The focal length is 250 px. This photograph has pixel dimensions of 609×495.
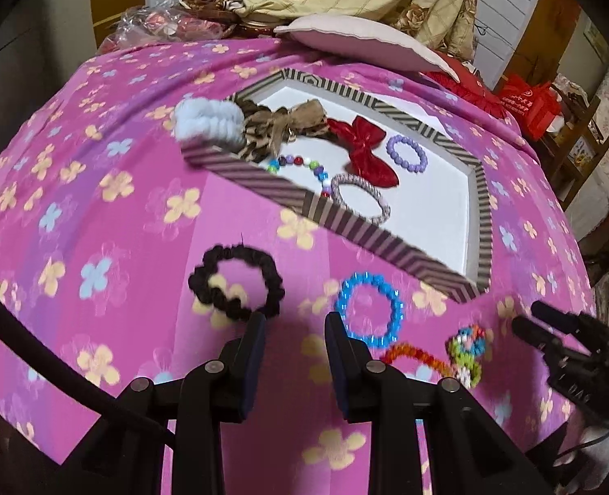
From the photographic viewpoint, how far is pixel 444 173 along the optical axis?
1.000ft

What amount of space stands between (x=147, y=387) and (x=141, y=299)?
0.129 metres

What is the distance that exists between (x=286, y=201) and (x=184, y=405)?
185mm

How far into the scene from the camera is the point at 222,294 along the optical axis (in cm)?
17.1

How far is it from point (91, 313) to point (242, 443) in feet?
0.522

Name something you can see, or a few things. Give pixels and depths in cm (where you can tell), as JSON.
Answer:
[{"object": "striped-rim white tray", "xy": [256, 173], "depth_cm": 20.4}, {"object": "multicolour bead bracelet", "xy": [301, 167]}, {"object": "pale blue fluffy band", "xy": [209, 118]}, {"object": "tan bow", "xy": [280, 124], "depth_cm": 23.8}, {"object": "pink pillow", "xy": [358, 43]}, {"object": "red bow", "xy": [364, 151], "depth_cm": 25.6}]

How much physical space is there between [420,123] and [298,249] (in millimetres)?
266

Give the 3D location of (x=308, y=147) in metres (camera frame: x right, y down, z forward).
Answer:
(0.005, -0.116, 0.274)

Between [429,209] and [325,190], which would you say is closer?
[325,190]

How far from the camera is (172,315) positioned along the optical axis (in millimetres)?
164

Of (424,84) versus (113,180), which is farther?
(424,84)

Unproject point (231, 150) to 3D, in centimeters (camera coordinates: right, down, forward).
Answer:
(-7.1, -9.6, 22.7)

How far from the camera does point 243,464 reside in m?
0.120

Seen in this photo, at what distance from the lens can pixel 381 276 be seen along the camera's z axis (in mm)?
202

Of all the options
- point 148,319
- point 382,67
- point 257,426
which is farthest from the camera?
point 382,67

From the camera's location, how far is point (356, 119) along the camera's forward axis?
0.281m

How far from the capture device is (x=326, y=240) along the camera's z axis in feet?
0.717

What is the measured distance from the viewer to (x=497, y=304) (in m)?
0.217
